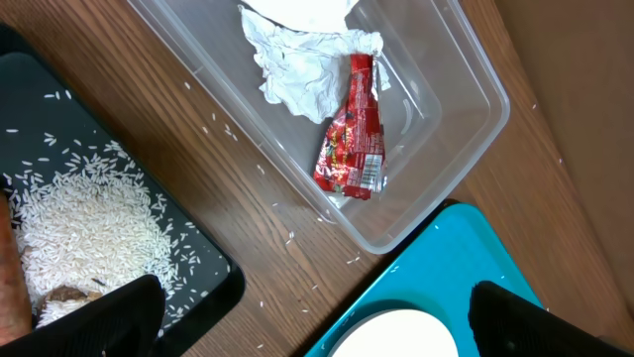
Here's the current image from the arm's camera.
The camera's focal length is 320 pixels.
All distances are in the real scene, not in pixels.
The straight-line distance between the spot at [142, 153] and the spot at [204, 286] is 13.2 cm.
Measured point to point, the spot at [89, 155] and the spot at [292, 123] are 17.2 cm apart.
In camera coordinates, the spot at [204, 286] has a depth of 29.8 cm.
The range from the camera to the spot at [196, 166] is 29.0 cm.
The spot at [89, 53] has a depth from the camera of 25.5 cm.
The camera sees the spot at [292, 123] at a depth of 30.9 cm.
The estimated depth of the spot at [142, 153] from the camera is 27.4 cm.
